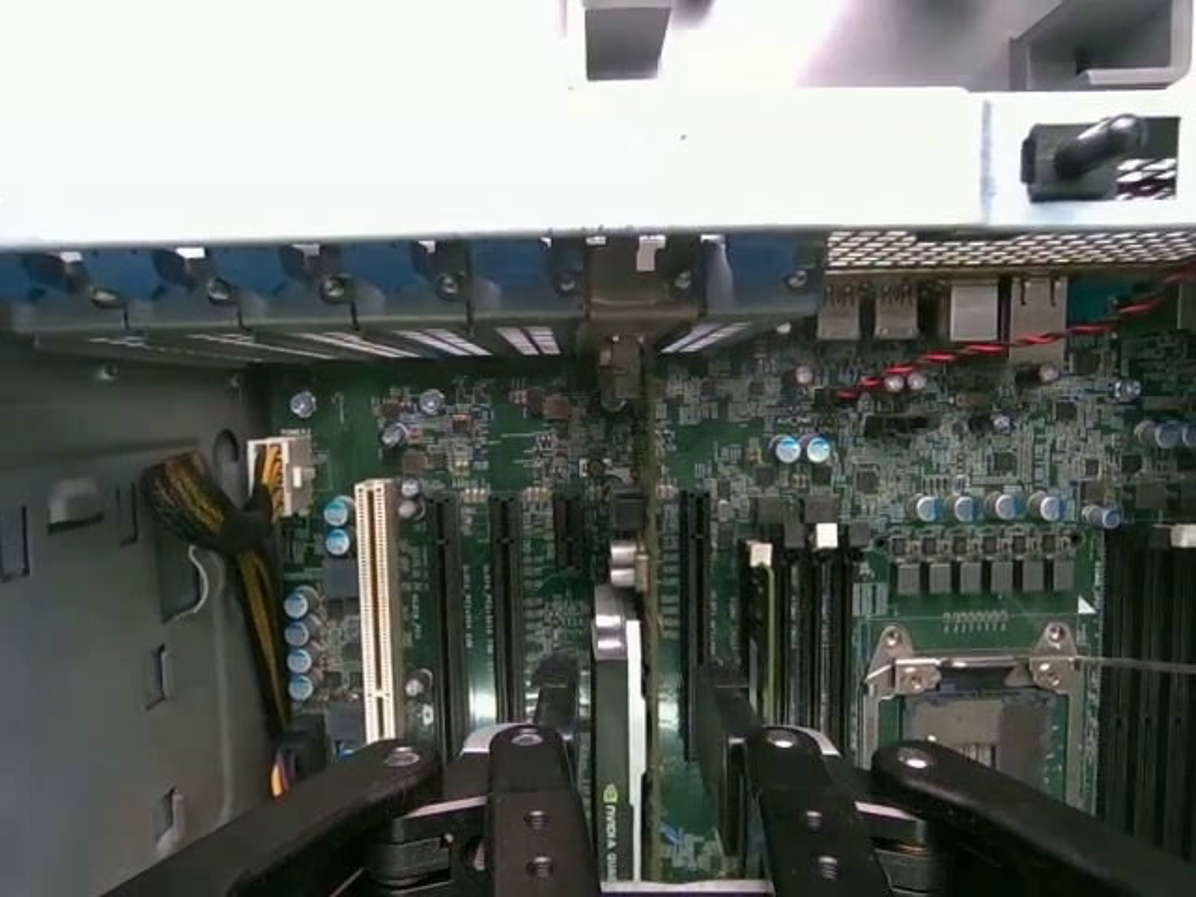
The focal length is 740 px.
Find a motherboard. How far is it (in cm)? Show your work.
Location: (886, 546)
Endpoints: (290, 652), (1124, 532)
Size in the image = √((1124 − 290)² + (652 − 532)²) = 843 px
True size ≈ 28.1 cm
Depth = focal length × true size ÷ size in the image = 740 × 28.1 ÷ 843 = 24.7 cm
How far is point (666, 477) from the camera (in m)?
0.243
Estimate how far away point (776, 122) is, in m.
0.088
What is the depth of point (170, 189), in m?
0.088
